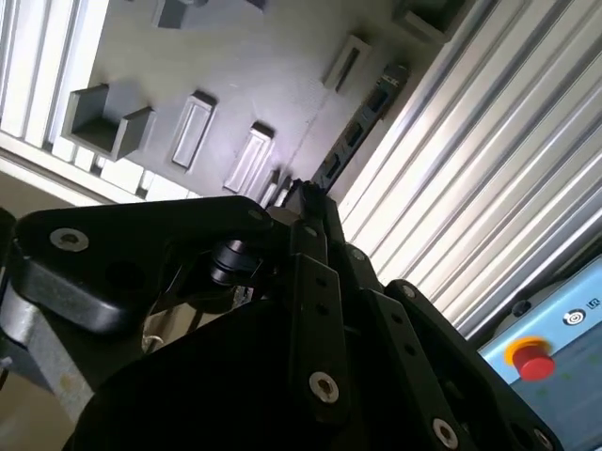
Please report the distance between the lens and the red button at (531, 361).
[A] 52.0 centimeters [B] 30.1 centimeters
[B]

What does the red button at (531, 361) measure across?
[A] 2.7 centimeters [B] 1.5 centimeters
[A]

